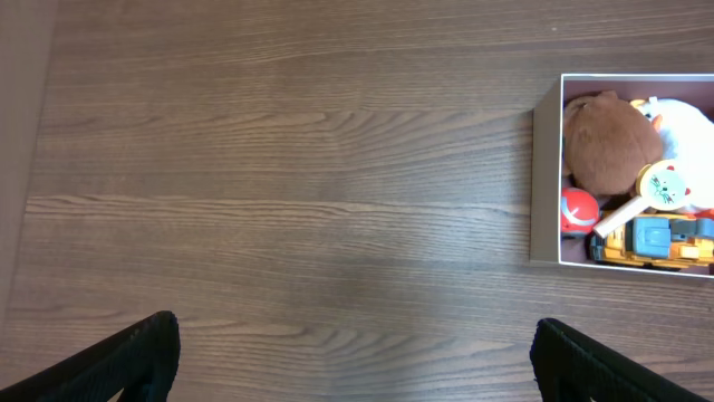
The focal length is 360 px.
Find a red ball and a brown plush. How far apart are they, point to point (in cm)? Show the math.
Red ball: pixel (578, 206), depth ≈ 37.4 cm
Brown plush: pixel (614, 143), depth ≈ 35.6 cm
Gap in the image plane ≈ 6.7 cm
Depth gap = 37.4 - 35.6 = 1.8 cm
Distance = sqrt(gap in the image plane^2 + depth gap^2) = sqrt(6.7^2 + 1.8^2) = 6.9 cm
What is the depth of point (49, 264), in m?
0.531
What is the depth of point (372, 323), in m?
0.448
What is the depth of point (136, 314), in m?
0.498
